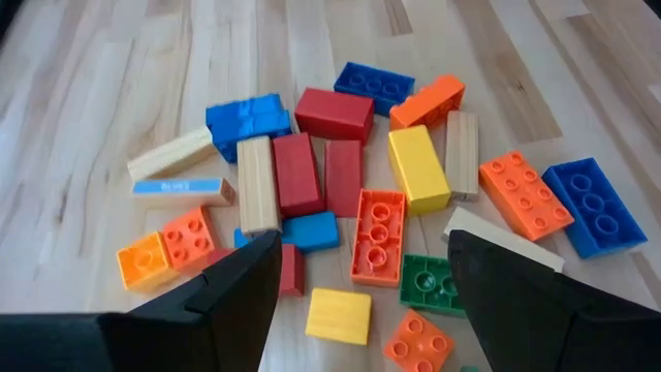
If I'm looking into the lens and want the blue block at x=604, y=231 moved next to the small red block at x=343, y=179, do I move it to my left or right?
right

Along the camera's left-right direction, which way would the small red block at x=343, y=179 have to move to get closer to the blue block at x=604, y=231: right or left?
right

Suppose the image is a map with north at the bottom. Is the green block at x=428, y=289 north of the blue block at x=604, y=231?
yes

